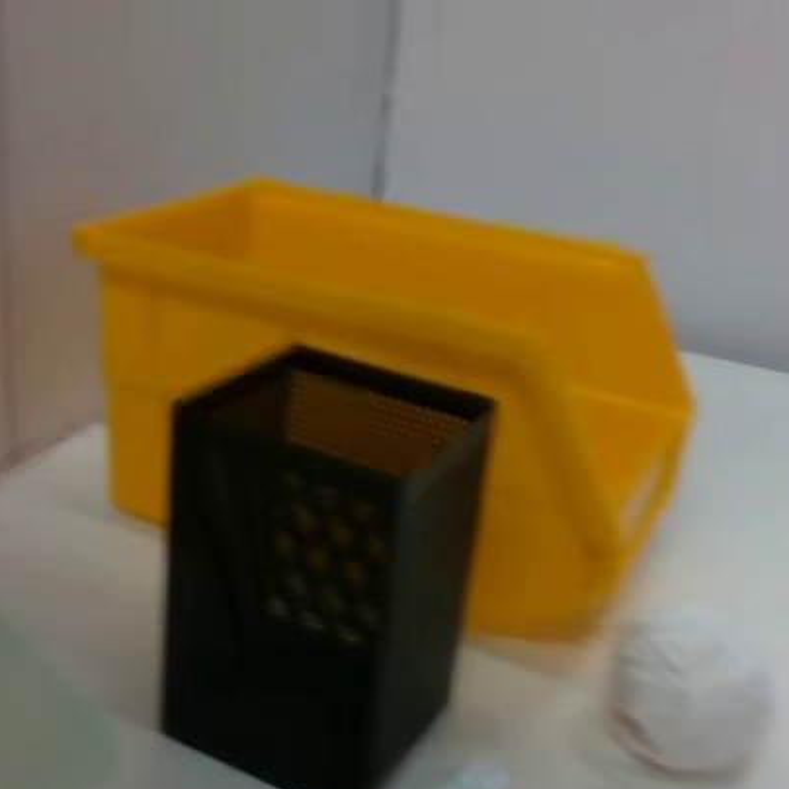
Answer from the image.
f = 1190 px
Input: Give your best guess for how wide the pen holder is. [cm] Use a full sentence.
Output: The pen holder is approximately 9.3 centimeters in width.
Input: What is the depth value of the yellow bin (cm)? Use a full sentence.
Output: From the lens, the yellow bin is about 39.3 centimeters away.
Input: What's the camera depth reading for the pen holder (cm)? Use a full sentence.
Output: From the lens, the pen holder is about 30.6 centimeters away.
Input: Please, the length of the pen holder (cm)? Use a full sentence.
Output: The estimate for the length of the pen holder is 13.2 centimeters.
